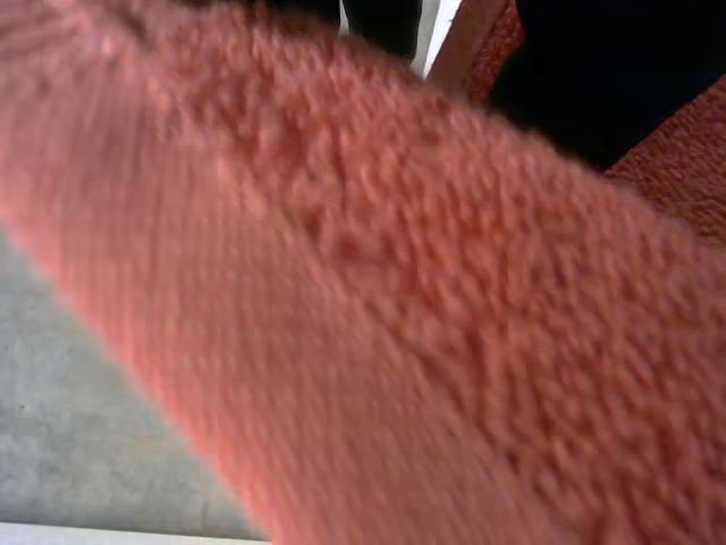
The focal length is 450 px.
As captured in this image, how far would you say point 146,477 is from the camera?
0.51m

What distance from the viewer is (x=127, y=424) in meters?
0.50

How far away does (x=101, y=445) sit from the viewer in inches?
19.45

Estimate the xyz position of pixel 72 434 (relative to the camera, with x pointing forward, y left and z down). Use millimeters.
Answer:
(486, 322, 174)

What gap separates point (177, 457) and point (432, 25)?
598mm

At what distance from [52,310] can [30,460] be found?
0.547 ft

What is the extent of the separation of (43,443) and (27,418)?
0.03m

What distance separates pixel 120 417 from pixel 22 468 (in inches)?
4.36

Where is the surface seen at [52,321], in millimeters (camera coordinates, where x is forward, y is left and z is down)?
(472, 333, 49)

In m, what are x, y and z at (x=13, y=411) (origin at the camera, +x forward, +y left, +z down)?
(0.471, 0.374, 0.144)

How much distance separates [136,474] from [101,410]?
8.5 cm

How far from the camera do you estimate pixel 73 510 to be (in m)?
0.49

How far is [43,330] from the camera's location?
470 millimetres

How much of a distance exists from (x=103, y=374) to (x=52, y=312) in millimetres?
84

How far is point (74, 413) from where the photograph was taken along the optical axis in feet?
1.59

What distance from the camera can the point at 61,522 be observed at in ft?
1.61

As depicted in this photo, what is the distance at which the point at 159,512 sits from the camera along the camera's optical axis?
51.5 centimetres

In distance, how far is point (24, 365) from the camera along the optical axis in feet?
1.54
